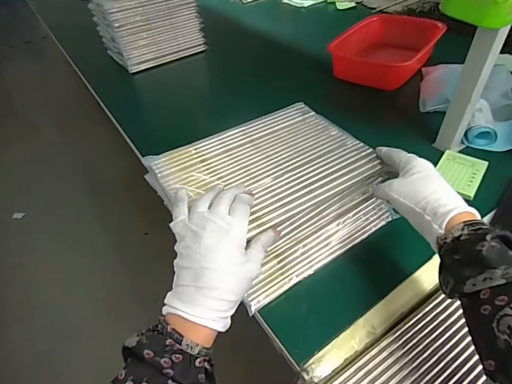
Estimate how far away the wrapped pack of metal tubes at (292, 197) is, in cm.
45.9
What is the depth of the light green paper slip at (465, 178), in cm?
55.1
